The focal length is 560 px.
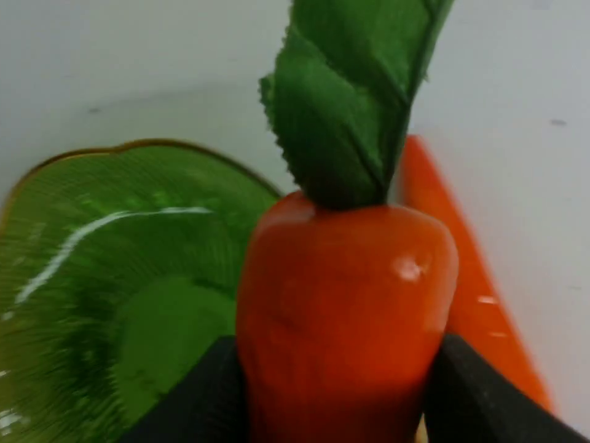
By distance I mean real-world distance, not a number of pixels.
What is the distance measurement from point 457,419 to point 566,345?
6.08 inches

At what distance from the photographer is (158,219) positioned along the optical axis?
0.265 metres

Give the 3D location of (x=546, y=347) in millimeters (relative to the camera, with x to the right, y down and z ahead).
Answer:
(103, 52, 225)

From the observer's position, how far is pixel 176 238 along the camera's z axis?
10.39 inches

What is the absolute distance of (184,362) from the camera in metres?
0.272

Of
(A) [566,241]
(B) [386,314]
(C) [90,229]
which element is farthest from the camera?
(C) [90,229]

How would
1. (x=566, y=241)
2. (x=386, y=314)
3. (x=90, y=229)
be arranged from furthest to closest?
(x=90, y=229), (x=566, y=241), (x=386, y=314)

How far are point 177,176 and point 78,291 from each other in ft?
0.254

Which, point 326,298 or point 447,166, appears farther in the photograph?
point 447,166

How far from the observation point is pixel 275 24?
25.5 cm

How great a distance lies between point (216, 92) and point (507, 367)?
178 millimetres

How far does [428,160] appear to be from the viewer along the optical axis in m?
0.236

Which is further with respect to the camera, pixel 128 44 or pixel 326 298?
pixel 128 44

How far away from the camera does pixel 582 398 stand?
0.724 ft

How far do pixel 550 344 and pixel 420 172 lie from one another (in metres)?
0.089

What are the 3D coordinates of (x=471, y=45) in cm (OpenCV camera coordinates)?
(7.3, -7.2, 22.9)

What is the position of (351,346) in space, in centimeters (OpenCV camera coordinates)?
(0.9, 1.9, 8.6)

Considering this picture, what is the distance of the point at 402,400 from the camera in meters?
0.092

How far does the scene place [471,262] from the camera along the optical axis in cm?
23.1

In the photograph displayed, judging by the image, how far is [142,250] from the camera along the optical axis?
0.270 m

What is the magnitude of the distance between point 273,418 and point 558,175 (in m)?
0.174

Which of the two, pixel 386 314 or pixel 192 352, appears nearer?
pixel 386 314

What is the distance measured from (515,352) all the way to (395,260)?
16.6 cm
